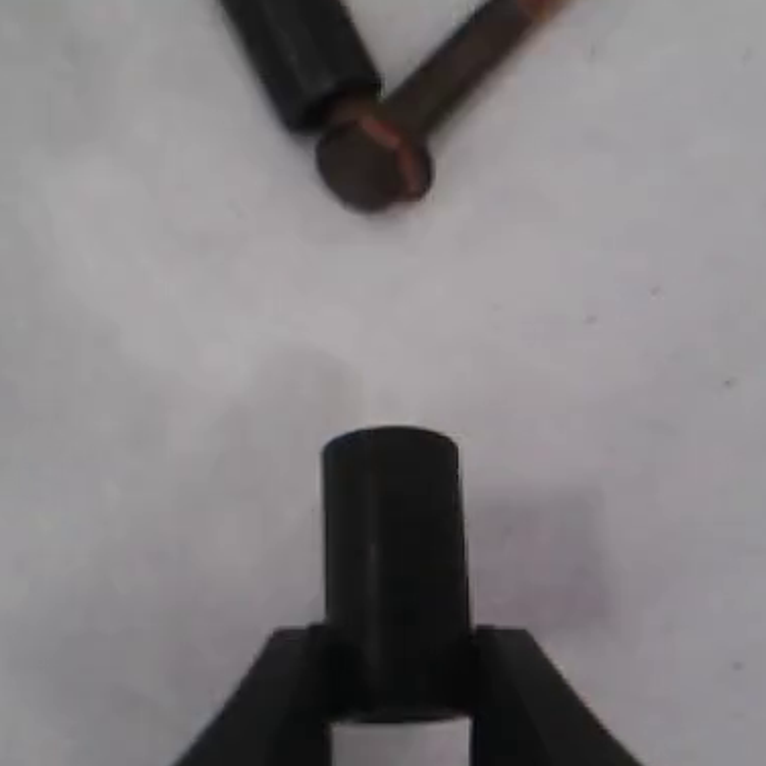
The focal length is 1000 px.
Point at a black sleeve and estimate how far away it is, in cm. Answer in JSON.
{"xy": [396, 559], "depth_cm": 12.1}
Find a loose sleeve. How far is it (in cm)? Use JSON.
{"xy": [296, 49], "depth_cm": 16.0}
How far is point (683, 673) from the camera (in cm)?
17.5
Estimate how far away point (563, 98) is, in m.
0.188
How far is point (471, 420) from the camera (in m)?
0.172
